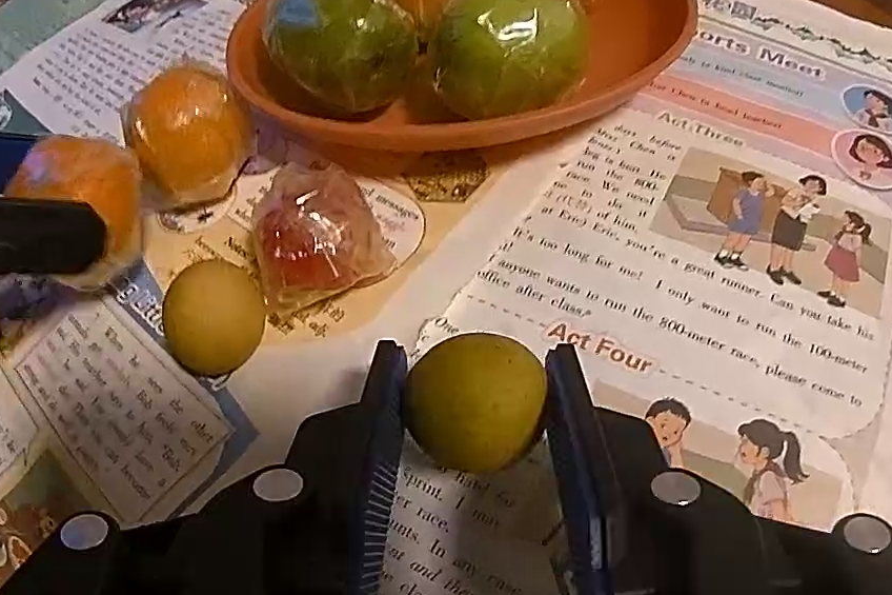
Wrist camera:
The physical width of the small green-brown round fruit at (479, 387) comes out to 0.024m.
Going straight from the orange bowl at (642, 21) to the large green fruit at (508, 50) covers 0.068m.
